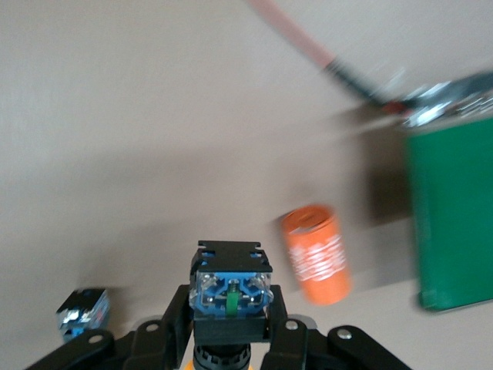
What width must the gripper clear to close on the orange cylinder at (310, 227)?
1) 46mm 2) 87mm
1
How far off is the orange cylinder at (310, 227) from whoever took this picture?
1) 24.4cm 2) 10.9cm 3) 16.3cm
1
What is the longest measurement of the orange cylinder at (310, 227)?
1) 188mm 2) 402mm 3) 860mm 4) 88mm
4
